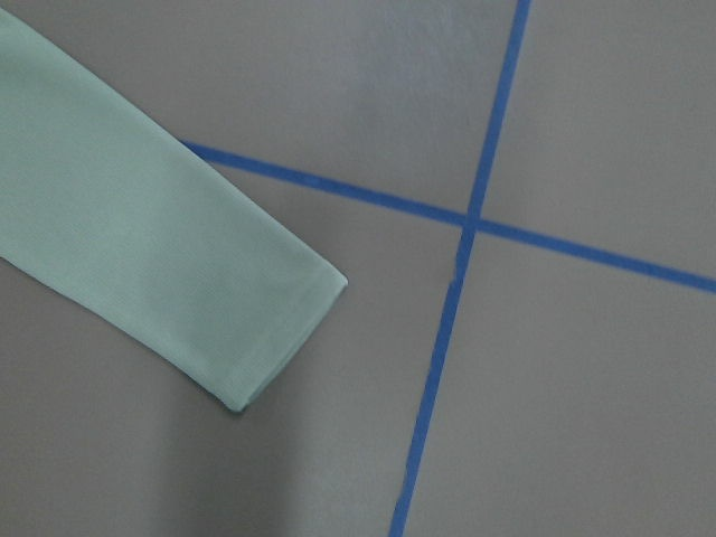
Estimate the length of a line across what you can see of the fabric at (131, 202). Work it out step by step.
Actual size ≈ 13.7 cm
Edge pixels: (61, 293), (178, 142)
Size in pixels = √((178 − 61)² + (293 − 142)²) = 191 px
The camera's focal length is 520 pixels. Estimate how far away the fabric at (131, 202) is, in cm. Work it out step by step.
Distance from the camera = focal length × actual size ÷ size in pixels = 520 × 13.7 ÷ 191 = 37.3 cm
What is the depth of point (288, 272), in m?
0.374
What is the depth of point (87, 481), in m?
0.366
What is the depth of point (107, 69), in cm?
37.9
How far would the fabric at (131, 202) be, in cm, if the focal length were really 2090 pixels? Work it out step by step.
Distance from the camera = focal length × actual size ÷ size in pixels = 2090 × 13.7 ÷ 191 = 149.9 cm
